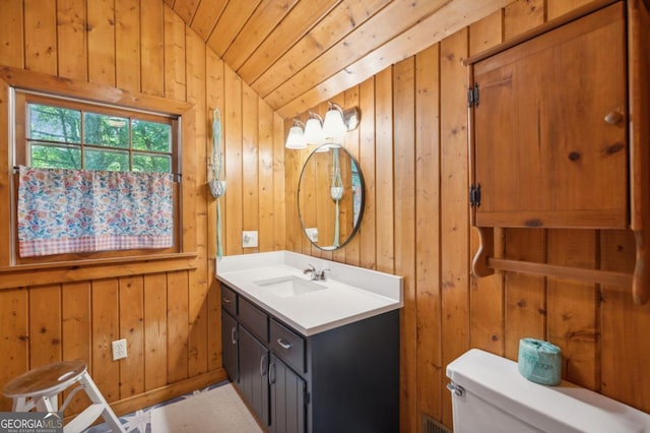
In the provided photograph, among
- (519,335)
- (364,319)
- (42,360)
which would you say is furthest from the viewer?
(42,360)

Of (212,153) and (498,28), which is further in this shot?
(212,153)

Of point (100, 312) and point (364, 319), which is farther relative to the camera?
point (100, 312)

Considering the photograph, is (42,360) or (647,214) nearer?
(647,214)

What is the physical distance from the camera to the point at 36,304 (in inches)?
65.9

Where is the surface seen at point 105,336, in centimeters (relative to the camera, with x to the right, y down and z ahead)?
(-138, 75, 186)

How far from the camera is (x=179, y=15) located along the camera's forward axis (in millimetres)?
2035

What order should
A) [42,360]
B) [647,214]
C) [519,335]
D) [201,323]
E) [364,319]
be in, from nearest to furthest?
[647,214]
[519,335]
[364,319]
[42,360]
[201,323]

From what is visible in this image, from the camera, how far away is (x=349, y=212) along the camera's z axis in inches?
72.2

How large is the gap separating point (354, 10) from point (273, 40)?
0.63 m

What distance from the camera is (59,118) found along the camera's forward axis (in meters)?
1.75

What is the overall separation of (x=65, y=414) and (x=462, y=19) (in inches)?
115

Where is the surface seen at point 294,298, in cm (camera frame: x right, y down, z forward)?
(-16, 43, 157)

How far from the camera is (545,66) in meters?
0.93

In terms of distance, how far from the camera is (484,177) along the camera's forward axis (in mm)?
1084

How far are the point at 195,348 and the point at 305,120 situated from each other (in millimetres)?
1877

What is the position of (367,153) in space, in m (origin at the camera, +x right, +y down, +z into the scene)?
(0.25, -0.37, 1.73)

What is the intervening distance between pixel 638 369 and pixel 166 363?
2418mm

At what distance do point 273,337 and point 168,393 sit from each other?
1165 mm

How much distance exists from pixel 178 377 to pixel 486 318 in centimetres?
205

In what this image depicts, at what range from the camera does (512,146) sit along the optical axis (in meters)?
1.01

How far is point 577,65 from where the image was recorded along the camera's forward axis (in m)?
0.86

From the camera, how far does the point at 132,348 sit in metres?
1.94
